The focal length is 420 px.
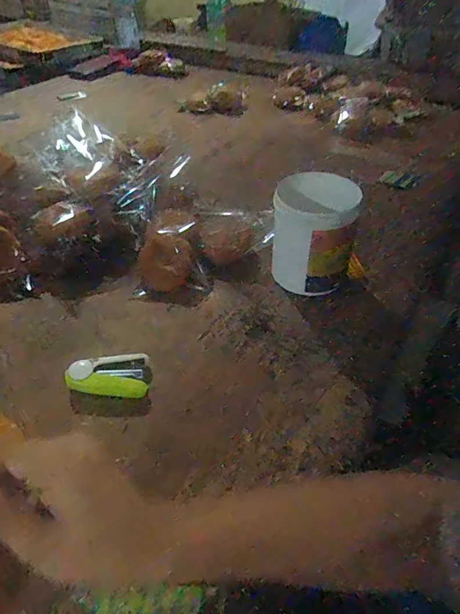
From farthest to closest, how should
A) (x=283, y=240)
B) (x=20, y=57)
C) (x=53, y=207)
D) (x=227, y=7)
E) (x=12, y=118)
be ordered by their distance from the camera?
(x=20, y=57) → (x=227, y=7) → (x=12, y=118) → (x=53, y=207) → (x=283, y=240)

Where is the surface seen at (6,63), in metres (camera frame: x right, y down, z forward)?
(-0.945, -1.026, 1.777)

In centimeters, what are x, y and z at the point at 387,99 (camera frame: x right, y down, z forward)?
(36.1, -47.8, 96.8)

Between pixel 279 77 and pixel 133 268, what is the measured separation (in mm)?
743

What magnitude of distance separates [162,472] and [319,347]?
228mm

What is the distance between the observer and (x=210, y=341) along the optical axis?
0.51 meters

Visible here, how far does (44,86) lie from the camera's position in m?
1.10

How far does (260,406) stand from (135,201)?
0.35 metres

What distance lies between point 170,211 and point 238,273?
0.479 ft

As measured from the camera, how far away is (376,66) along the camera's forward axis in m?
1.06

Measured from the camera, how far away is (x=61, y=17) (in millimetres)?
1773

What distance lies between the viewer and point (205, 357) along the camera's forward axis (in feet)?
1.62

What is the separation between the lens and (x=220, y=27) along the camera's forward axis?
1.23 m

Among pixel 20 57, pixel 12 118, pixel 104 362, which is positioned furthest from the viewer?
pixel 20 57

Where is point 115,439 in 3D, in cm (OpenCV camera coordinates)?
(-11.2, 13.0, 41.3)

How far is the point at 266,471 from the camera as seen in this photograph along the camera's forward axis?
398 mm

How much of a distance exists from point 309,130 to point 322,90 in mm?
110

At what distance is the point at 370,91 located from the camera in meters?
1.00

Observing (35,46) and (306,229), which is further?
(35,46)

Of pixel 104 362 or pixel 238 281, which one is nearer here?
pixel 104 362

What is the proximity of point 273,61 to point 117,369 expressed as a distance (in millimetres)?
948

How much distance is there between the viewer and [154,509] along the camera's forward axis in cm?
37.0

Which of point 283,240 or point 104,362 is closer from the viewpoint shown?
point 104,362
